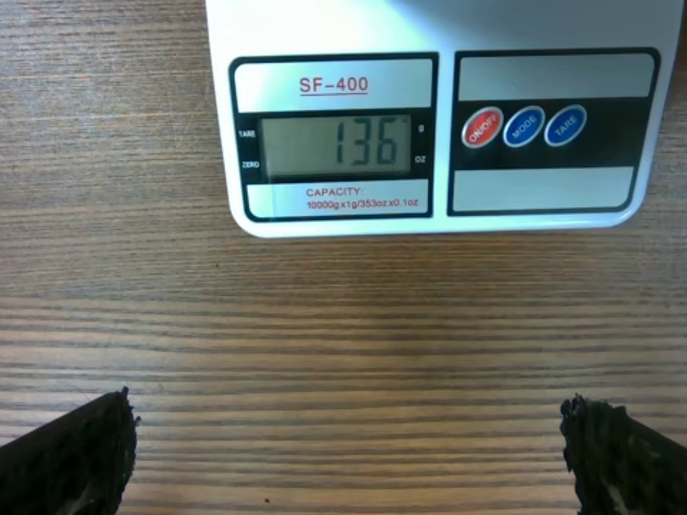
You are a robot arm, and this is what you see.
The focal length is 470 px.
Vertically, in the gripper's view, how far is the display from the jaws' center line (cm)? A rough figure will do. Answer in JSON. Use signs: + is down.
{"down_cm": -4}
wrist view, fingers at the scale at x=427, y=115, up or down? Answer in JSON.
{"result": "up"}
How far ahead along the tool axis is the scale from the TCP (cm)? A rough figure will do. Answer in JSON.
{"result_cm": 9}
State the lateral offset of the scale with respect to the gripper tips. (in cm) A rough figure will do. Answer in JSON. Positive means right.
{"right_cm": 2}
